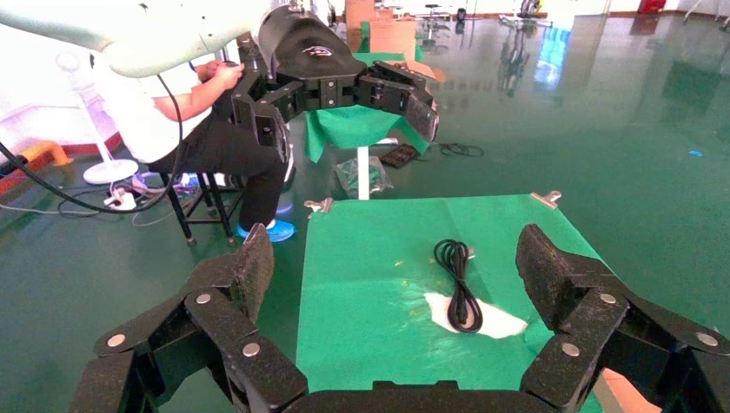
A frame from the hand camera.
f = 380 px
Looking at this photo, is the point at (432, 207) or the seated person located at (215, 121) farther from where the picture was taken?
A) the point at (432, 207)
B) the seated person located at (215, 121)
B) the seated person located at (215, 121)
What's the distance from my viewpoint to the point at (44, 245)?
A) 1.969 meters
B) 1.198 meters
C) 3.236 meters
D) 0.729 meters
A) 1.969 meters
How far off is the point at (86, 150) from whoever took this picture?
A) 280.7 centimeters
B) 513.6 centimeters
A) 280.7 centimeters
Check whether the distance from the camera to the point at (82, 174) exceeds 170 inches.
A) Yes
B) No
B) No
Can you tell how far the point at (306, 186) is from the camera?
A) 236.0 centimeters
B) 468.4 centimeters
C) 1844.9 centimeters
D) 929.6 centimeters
A) 236.0 centimeters
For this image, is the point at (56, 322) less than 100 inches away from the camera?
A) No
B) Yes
B) Yes
